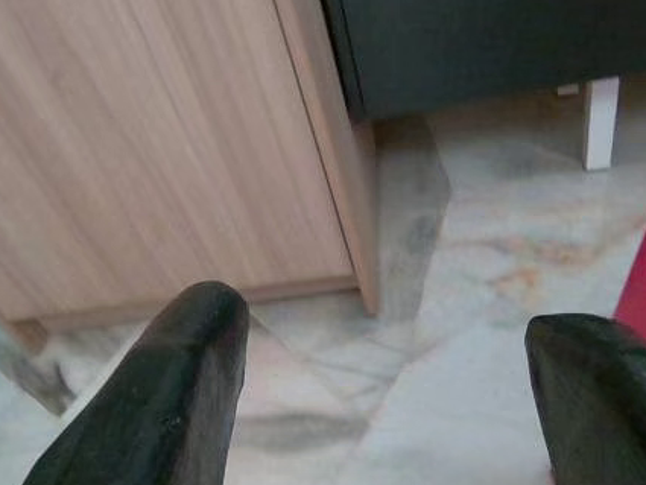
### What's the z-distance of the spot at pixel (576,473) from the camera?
Roughly 8.3 cm

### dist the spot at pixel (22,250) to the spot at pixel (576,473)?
Roughly 86.2 cm

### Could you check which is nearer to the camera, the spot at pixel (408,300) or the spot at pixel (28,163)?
The spot at pixel (28,163)

